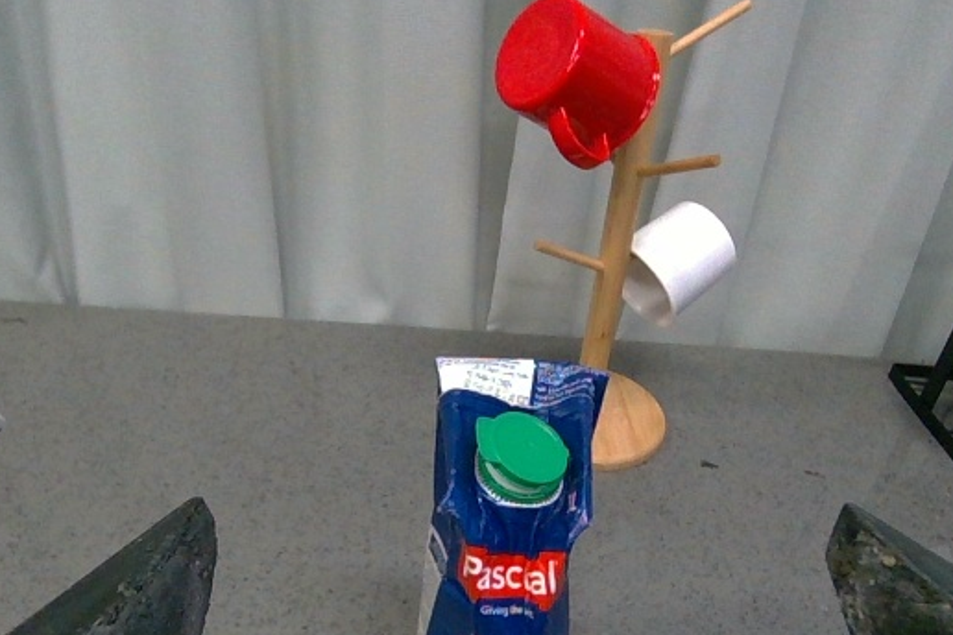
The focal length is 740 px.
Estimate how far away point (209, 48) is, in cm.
58.6
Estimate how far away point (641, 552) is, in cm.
48.3
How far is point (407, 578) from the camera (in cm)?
45.3
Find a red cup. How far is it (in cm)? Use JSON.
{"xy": [573, 72], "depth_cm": 38.8}
